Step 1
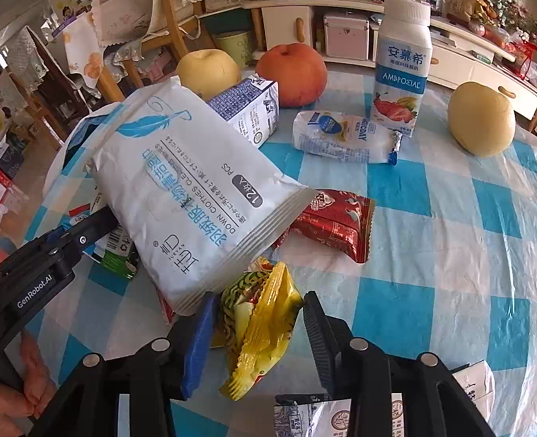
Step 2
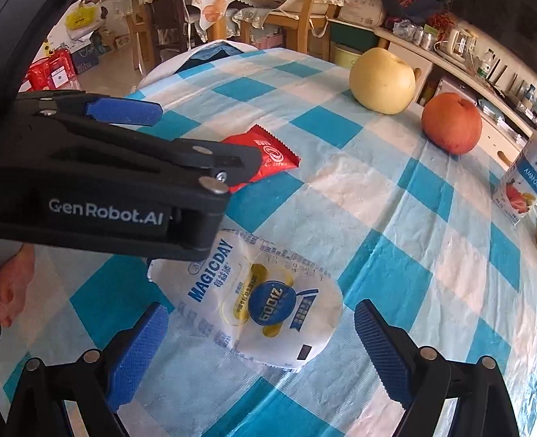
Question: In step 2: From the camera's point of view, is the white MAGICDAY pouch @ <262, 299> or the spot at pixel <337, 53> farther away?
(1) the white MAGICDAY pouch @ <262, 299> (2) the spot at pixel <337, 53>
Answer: (2) the spot at pixel <337, 53>

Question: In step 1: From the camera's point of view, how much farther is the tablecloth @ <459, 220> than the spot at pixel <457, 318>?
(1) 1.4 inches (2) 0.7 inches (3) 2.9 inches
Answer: (1) 1.4 inches

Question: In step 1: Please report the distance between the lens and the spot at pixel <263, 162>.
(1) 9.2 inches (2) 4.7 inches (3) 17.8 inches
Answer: (2) 4.7 inches

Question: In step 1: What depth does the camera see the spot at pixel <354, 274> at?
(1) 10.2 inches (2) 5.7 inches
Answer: (2) 5.7 inches

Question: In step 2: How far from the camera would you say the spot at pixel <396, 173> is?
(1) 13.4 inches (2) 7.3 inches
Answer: (2) 7.3 inches

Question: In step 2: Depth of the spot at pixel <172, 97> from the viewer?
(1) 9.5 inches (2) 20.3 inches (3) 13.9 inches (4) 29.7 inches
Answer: (1) 9.5 inches

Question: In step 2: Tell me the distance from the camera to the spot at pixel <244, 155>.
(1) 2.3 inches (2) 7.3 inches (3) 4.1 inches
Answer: (3) 4.1 inches

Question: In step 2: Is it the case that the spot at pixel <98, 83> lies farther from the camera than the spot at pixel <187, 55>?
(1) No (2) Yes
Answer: (2) Yes

